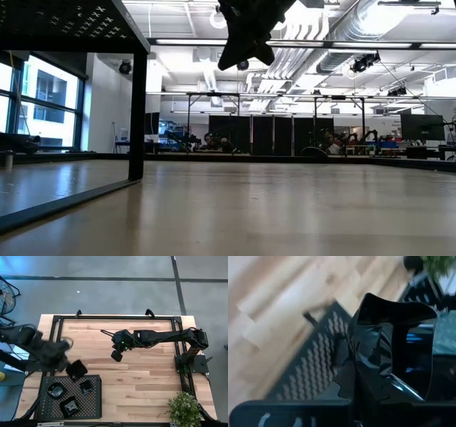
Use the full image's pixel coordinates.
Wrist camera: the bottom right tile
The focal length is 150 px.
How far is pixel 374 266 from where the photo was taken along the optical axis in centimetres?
53.5

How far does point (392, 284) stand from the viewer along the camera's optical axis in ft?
1.950

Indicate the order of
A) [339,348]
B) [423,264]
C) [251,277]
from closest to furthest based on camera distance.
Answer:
[339,348] → [251,277] → [423,264]

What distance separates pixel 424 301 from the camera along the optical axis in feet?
2.616

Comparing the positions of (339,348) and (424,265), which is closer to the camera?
(339,348)

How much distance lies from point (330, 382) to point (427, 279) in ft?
2.265

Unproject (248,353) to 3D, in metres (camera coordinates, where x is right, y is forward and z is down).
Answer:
(-0.205, 0.337, 0.027)

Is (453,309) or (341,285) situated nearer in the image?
(341,285)

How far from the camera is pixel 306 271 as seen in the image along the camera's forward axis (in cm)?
39.9

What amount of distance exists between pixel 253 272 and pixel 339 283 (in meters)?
0.224

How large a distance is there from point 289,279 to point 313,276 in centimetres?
6.9

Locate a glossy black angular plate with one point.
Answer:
(394, 346)

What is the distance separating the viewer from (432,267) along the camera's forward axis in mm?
521

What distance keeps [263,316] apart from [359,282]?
1.017ft

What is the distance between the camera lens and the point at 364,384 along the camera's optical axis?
0.076 meters

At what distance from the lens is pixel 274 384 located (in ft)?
0.742

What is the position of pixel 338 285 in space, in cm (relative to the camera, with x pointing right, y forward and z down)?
(-1.2, 45.6, -16.6)

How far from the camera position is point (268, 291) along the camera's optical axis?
35.2cm
